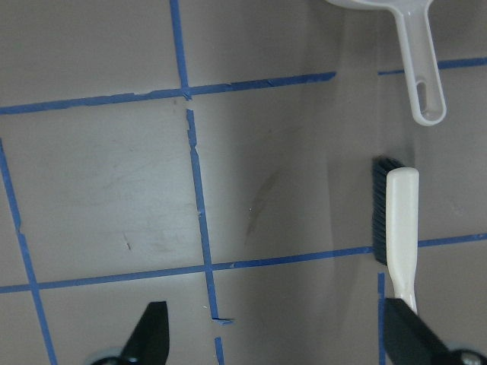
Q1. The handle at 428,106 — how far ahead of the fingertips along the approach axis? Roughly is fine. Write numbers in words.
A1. Twenty-two centimetres

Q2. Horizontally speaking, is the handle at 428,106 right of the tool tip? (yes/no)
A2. Yes

